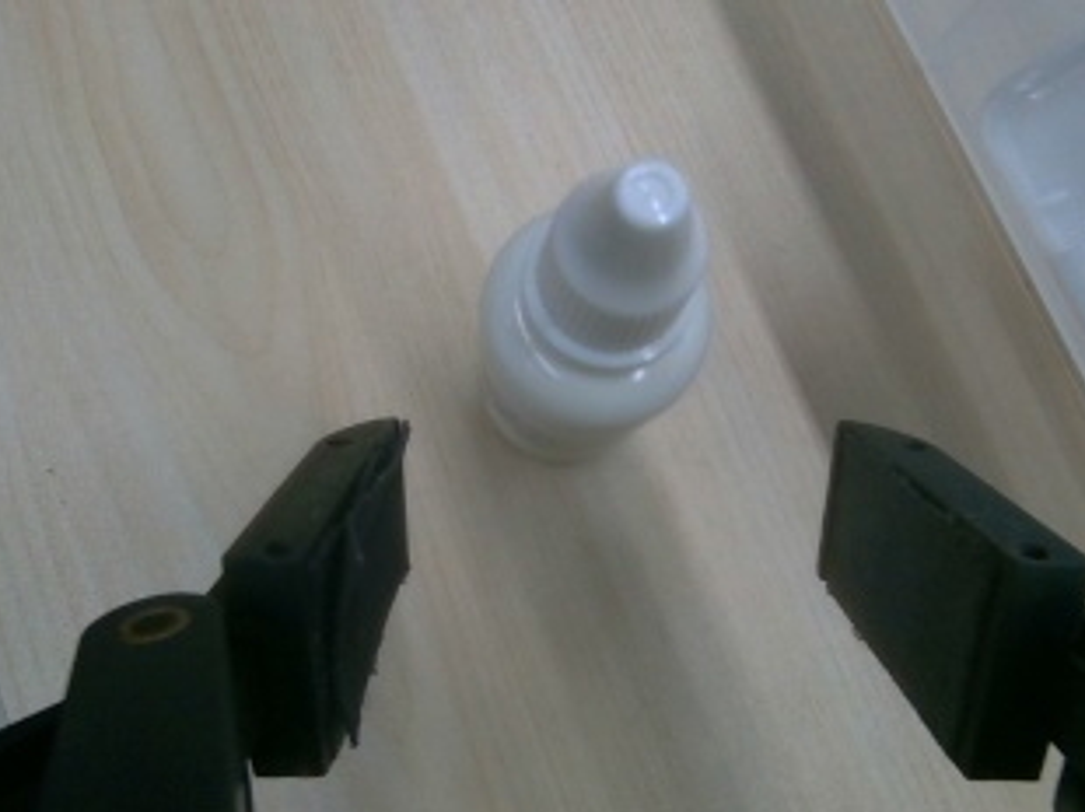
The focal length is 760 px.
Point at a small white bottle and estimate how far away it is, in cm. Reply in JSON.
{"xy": [593, 309], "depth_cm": 8.5}
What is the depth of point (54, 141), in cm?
14.8
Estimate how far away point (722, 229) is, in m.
0.155
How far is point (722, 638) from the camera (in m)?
0.145
